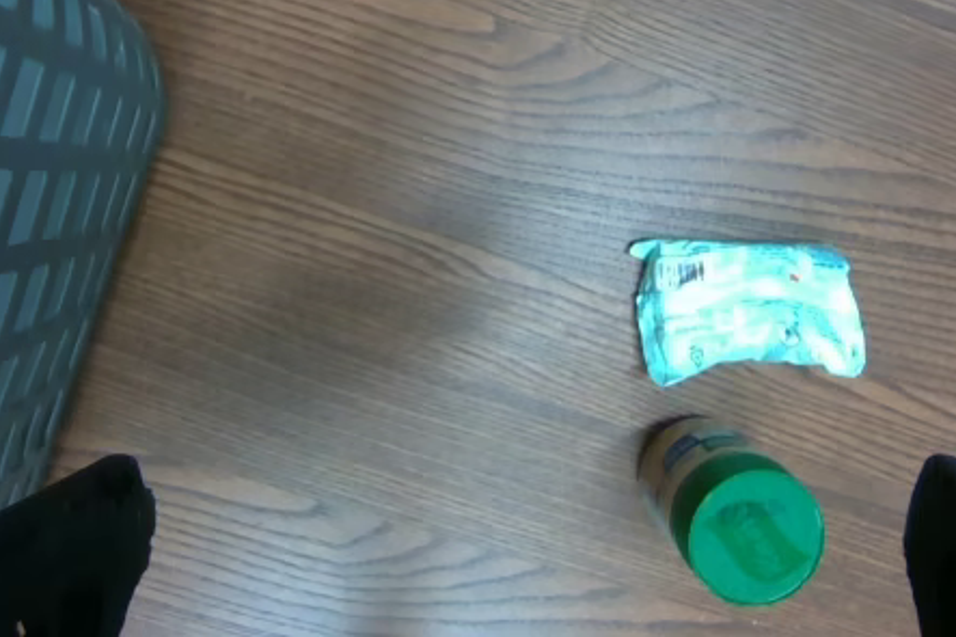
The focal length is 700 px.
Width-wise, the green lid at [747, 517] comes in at 2.7 inches.
